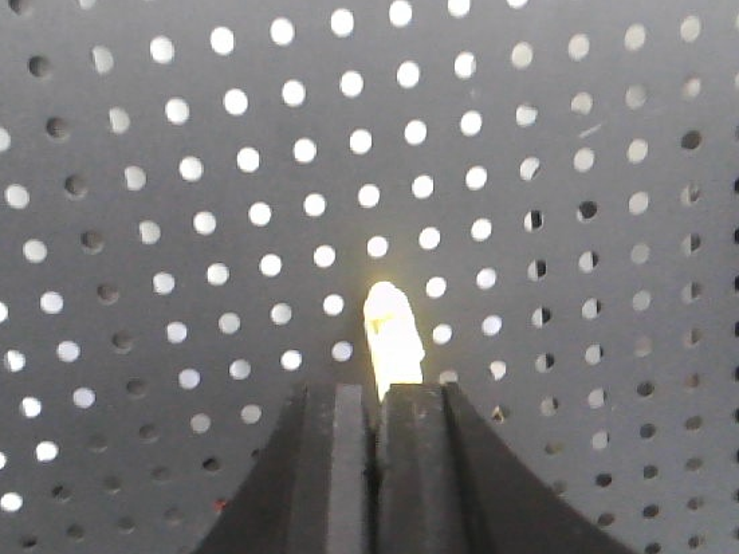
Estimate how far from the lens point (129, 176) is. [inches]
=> ~7.3 inches.
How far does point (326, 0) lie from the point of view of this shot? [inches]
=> ~6.9 inches.
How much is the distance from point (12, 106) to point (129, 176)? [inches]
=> ~1.3 inches.
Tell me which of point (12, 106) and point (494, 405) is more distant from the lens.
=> Point (494, 405).
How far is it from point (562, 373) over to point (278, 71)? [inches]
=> ~5.1 inches.
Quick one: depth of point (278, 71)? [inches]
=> ~7.0 inches.
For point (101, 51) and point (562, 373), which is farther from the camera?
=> Point (562, 373).
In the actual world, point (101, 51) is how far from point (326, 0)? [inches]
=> ~2.4 inches.
